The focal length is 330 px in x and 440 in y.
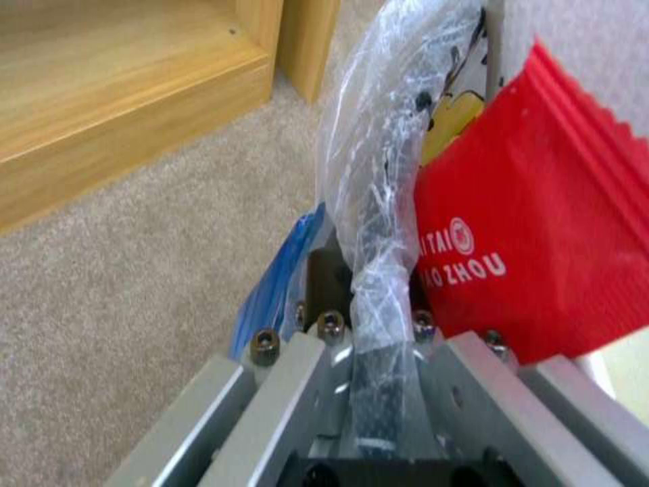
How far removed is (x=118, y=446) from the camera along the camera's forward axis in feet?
1.239

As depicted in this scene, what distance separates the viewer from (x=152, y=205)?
52.0 centimetres

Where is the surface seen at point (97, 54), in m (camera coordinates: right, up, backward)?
(-0.346, 0.217, -0.500)

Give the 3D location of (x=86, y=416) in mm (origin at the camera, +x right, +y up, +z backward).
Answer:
(-275, -150, -381)

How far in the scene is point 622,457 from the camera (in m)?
0.062

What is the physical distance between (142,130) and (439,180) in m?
0.530

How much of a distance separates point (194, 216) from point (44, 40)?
27.8cm

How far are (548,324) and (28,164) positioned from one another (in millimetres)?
548

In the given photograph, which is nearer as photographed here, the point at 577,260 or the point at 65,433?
the point at 577,260

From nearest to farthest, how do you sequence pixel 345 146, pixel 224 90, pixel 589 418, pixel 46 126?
1. pixel 589 418
2. pixel 345 146
3. pixel 46 126
4. pixel 224 90

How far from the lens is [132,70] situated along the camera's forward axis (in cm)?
51.2

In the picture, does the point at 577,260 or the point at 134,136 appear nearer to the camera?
the point at 577,260

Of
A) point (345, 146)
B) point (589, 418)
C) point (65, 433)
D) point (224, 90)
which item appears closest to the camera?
point (589, 418)

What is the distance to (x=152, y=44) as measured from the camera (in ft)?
1.792

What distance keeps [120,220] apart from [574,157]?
0.556 m

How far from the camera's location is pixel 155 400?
40.8 cm

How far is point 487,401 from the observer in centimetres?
7.1

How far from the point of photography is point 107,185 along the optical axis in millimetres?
512

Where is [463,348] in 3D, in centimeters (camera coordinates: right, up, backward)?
(3.5, -1.9, -8.3)

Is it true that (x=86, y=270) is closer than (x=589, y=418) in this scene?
No

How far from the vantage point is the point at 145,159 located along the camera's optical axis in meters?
0.541

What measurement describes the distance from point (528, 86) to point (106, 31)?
0.642 meters

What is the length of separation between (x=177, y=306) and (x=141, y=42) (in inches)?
13.20
